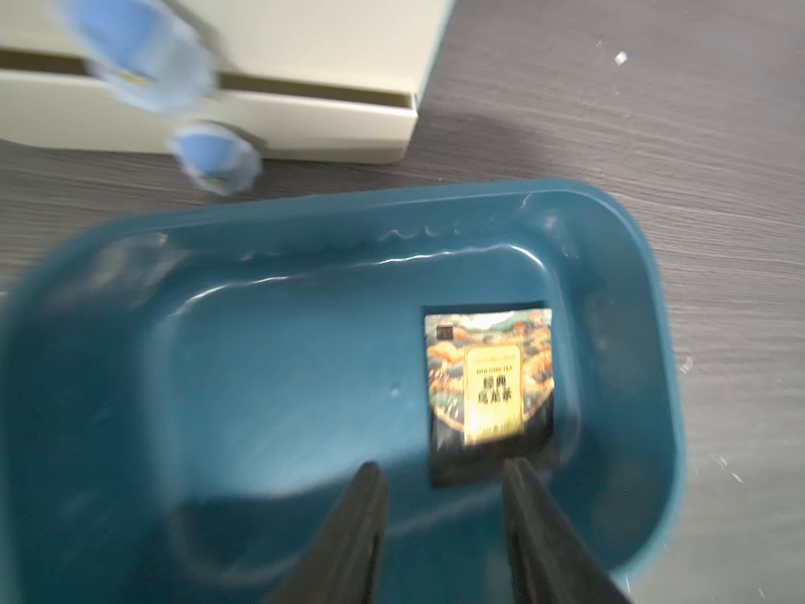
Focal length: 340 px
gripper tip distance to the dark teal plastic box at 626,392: 13.2 centimeters
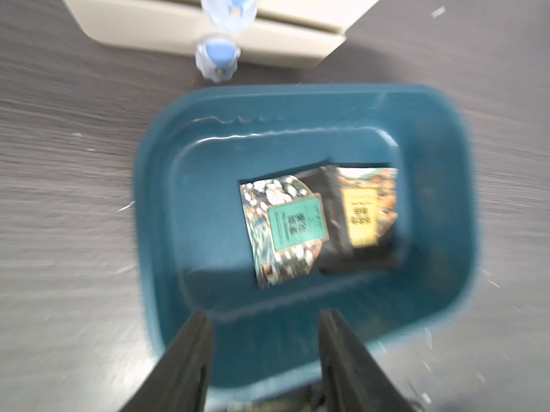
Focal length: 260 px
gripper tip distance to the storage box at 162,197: 12.3 centimeters
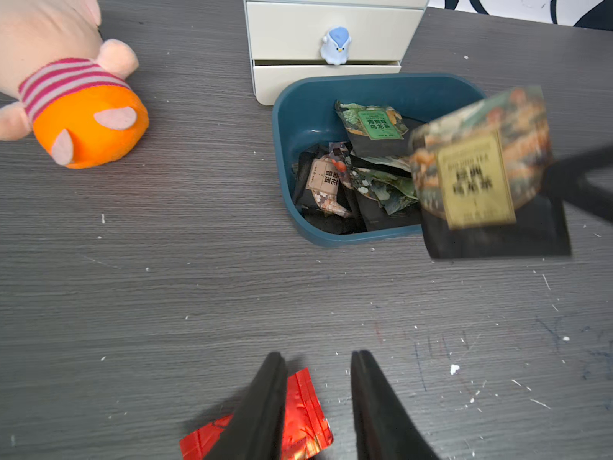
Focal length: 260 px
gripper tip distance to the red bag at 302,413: 14.0 centimeters
